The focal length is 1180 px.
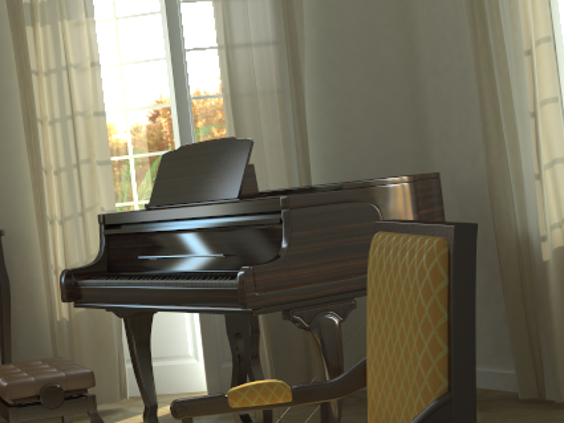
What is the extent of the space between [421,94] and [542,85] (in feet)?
3.25

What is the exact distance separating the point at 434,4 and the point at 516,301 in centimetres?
168

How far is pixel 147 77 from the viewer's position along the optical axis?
723 cm

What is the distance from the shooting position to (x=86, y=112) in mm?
6821

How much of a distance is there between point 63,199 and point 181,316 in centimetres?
107

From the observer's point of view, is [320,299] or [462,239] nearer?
[462,239]

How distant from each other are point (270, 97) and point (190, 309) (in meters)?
2.16

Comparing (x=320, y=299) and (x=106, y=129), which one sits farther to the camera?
(x=106, y=129)

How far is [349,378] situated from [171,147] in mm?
4417

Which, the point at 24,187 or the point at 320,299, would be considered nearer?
the point at 320,299

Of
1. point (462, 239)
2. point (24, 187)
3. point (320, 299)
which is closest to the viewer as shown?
point (462, 239)

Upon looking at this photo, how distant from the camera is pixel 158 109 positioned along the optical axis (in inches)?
285

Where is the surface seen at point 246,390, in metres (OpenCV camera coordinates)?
(-0.09, 0.44, 2.94)

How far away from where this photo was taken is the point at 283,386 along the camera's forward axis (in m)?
2.95

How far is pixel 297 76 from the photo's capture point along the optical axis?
6.58 meters

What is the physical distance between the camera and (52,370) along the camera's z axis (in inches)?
185

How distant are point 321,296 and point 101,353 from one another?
2.58 meters

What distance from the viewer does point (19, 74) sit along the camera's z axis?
6.81m

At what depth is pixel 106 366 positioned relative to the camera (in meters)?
6.90

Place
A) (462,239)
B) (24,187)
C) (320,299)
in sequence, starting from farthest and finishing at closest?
1. (24,187)
2. (320,299)
3. (462,239)

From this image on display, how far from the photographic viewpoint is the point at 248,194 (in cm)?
498

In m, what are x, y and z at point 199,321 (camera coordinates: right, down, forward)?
(-0.48, 0.64, 6.90)

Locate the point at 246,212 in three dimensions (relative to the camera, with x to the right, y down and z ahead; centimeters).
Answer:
(-15, 0, 481)
